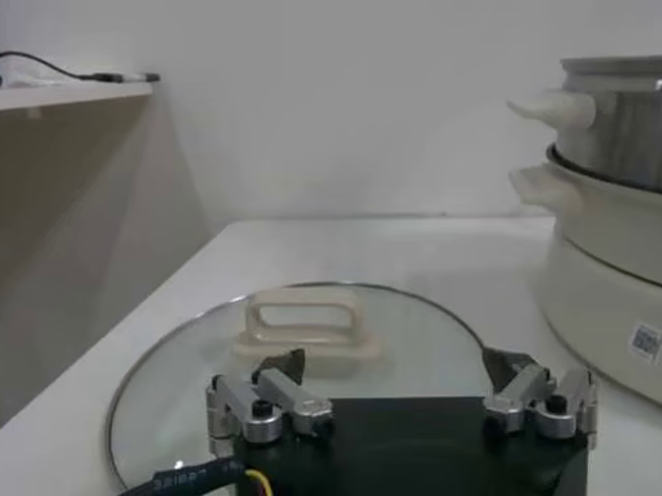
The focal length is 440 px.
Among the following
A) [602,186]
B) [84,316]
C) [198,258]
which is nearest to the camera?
[602,186]

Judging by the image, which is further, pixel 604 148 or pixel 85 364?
pixel 85 364

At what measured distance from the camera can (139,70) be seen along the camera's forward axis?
0.669 meters

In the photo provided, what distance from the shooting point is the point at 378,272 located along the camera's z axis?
506 mm

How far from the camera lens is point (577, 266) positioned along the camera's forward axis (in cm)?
31.1

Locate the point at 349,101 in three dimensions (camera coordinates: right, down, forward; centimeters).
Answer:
(2.8, -20.7, 63.1)

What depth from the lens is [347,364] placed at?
1.157 feet

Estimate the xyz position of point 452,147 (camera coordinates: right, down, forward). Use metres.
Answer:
(0.176, -0.145, 0.627)

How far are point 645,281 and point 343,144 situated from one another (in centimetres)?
46.6

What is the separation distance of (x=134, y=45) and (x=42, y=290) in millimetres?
477

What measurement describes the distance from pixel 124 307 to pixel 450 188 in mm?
612

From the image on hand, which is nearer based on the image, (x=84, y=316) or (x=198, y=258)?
(x=198, y=258)

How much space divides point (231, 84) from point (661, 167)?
566mm

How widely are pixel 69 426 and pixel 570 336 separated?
373 mm

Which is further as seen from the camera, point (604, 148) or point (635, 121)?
point (604, 148)

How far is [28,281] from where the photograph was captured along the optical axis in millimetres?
843

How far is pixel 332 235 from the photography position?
627 millimetres

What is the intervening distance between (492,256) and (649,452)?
29.7 cm

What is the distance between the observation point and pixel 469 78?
0.588 m

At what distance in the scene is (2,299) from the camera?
0.869 meters

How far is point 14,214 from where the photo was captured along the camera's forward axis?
2.596 feet

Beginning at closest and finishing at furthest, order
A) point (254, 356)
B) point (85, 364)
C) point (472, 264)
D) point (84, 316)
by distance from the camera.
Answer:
1. point (254, 356)
2. point (85, 364)
3. point (472, 264)
4. point (84, 316)

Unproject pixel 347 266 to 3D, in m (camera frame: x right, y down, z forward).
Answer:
(0.021, 0.022, 0.533)
